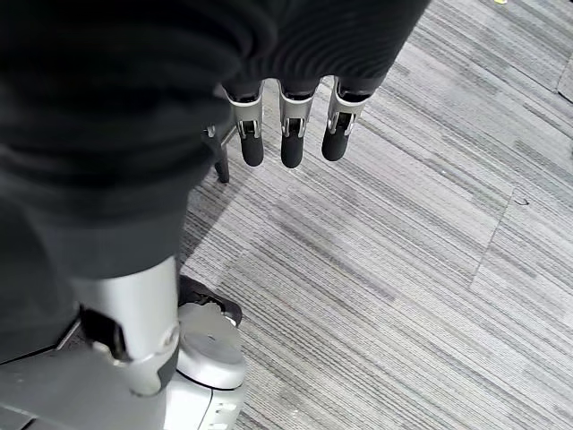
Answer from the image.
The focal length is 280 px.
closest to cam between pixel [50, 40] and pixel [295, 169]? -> pixel [50, 40]
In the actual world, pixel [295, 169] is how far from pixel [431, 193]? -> 33.0 centimeters
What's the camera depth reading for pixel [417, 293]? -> 62.3 centimeters
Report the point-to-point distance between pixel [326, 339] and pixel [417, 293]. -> 22.8 centimeters
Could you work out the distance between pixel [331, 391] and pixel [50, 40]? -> 65.3 centimeters
